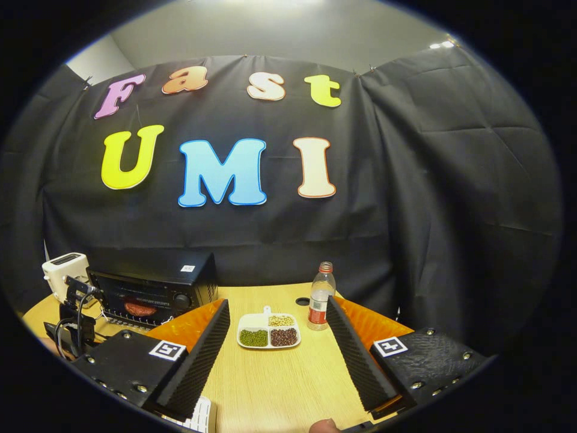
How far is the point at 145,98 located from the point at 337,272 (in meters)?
1.26

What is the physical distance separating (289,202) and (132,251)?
58.1 centimetres

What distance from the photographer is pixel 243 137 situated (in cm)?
68.0

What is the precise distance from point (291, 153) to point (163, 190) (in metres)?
0.52

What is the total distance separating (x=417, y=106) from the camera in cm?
63.3

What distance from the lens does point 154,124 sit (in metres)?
0.58

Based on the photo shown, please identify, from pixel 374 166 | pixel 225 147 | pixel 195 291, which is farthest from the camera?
pixel 374 166

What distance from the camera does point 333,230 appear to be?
0.76 m

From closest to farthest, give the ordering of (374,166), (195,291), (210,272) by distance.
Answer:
(195,291) < (210,272) < (374,166)

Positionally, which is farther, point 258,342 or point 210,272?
point 210,272

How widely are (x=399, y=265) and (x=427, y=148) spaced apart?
1.968 feet

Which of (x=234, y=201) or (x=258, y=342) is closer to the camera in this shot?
(x=258, y=342)

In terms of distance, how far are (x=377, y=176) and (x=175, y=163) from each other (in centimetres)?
85.9

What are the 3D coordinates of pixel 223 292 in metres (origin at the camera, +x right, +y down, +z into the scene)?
(-0.219, 0.296, 0.590)

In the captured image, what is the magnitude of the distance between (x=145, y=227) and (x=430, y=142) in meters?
1.23

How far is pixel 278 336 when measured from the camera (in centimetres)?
36.4

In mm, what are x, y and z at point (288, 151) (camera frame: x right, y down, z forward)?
(2, -287, 724)

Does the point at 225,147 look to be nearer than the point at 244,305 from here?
No

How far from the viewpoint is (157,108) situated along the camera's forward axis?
57.6 centimetres

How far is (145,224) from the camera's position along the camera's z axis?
58.3cm

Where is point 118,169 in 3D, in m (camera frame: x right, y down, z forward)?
(-0.683, -0.222, 0.536)

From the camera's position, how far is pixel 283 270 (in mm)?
702

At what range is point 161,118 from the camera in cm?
58.6
